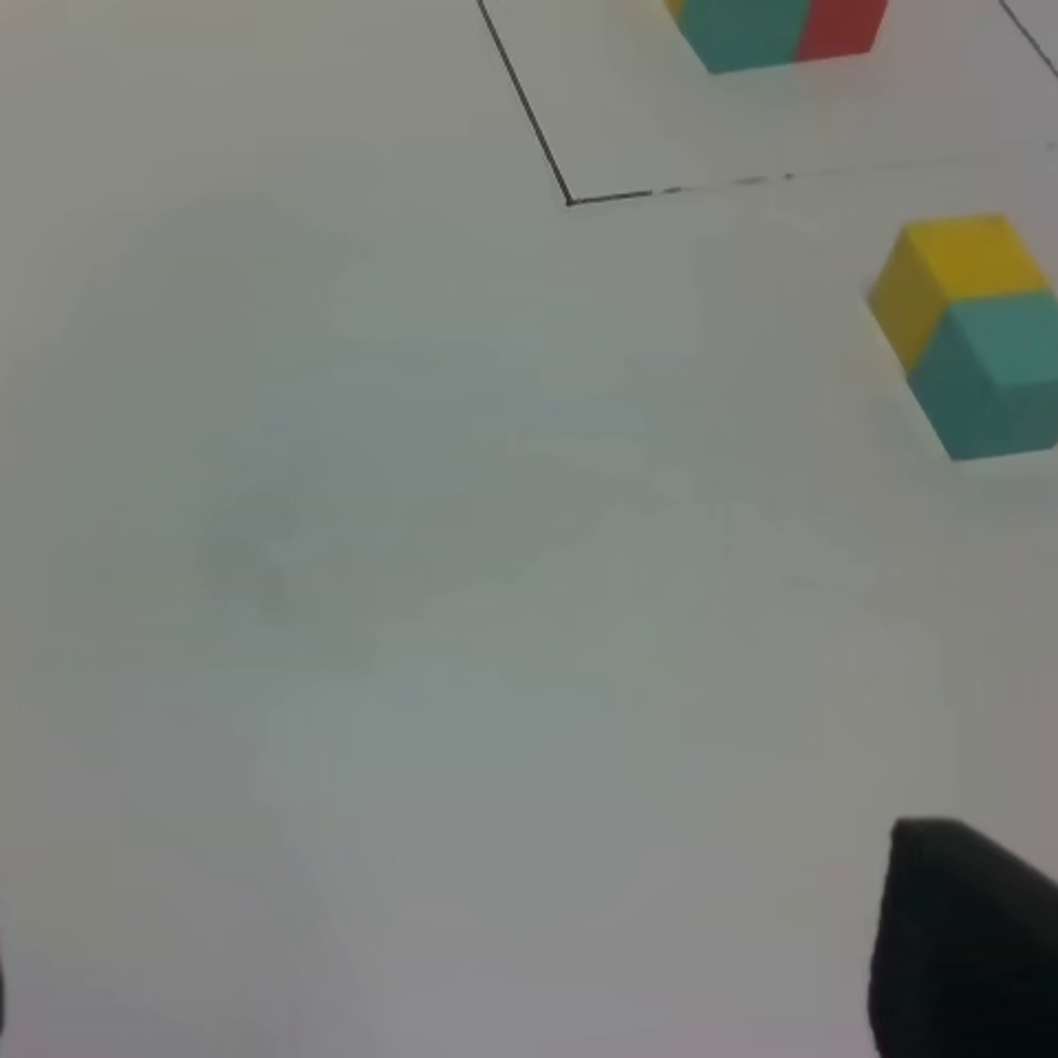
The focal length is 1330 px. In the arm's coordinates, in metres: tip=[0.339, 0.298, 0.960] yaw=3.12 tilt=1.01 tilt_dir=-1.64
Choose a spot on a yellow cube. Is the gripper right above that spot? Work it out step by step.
Yellow cube: pixel (955, 258)
Where the gripper would land: below the image
Gap right in the image ~ 0.205 m
Gap up in the image ~ 0.299 m
Image right, in the arm's axes = (cos(yaw), sin(yaw)) = (cos(3.12), sin(3.12)) = (-1.000, 0.022)
Image up, in the arm's axes = (-sin(yaw), cos(yaw)) = (-0.022, -1.000)
Move = gap right * image right + gap up * image up = 0.205 * (-1.000, 0.022) + 0.299 * (-0.022, -1.000) = (-0.212, -0.294) m
Goal = tip + move = (0.339, 0.298) + (-0.212, -0.294) = (0.127, 0.004) m
Distance to move = sqrt((-0.212)**2 + (-0.294)**2) = 0.362 m
Lined up (within 0.02 m)? 0.362 >= 0.02, so no
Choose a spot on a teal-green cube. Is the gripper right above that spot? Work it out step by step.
Teal-green cube: pixel (1003, 375)
Where the gripper would land: below the image
Gap right in the image ~ 0.207 m
Gap up in the image ~ 0.246 m
Image right, in the arm's axes = (cos(yaw), sin(yaw)) = (cos(3.12), sin(3.12)) = (-1.000, 0.022)
Image up, in the arm's axes = (-sin(yaw), cos(yaw)) = (-0.022, -1.000)
Move = gap right * image right + gap up * image up = 0.207 * (-1.000, 0.022) + 0.246 * (-0.022, -1.000) = (-0.212, -0.241) m
Goal = tip + move = (0.339, 0.298) + (-0.212, -0.241) = (0.127, 0.057) m
Distance to move = sqrt((-0.212)**2 + (-0.241)**2) = 0.321 m
Lined up (within 0.02 m)? 0.321 >= 0.02, so no
